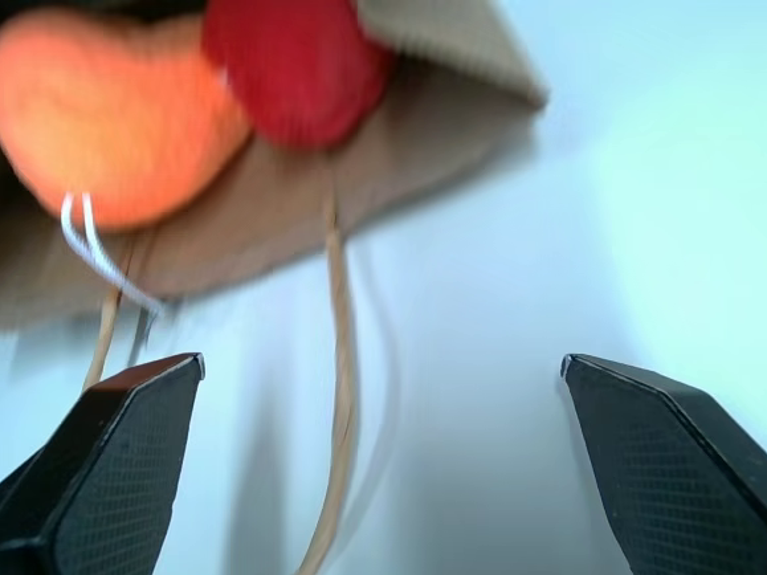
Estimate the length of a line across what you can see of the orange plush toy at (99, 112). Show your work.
True size ≈ 6.3 cm
Endpoints: (6, 155), (209, 62)
Size in the image = √((209 - 6)² + (155 - 62)²) = 223 px
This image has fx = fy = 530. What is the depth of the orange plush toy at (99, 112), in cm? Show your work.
Depth = focal length × true size / size in the image = 530 × 6.3 / 223 = 15.0 cm
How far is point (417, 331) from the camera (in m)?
0.13
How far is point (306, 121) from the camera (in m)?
0.15
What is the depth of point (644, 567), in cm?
7.5
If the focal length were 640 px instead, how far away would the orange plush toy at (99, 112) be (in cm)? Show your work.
Depth = focal length × true size / size in the image = 640 × 6.3 / 223 = 18.1 cm
